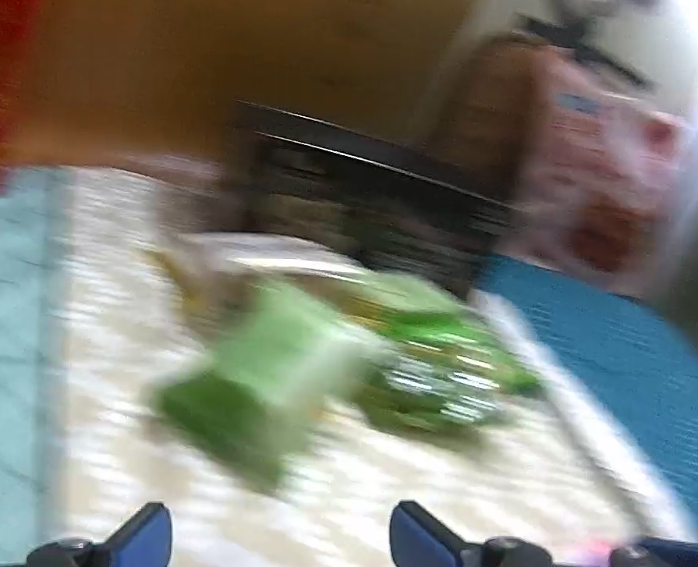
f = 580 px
1. distance from camera to the point at x=494, y=119, in centimeters? Just the number.
57.6
2. Tell me if the point at x=357, y=51 is beyond 20 cm from the camera.
yes
3. Can you tell me which is farther away, the point at x=355, y=251 or the point at x=56, y=252?
point at x=355, y=251
4. The point at x=612, y=439 from the point at x=293, y=362, distance, in centimeters? Just the number.
22.7
5. How much is the distance from the point at x=56, y=252 to the point at x=568, y=454, in centimeters? Just the number.
31.0
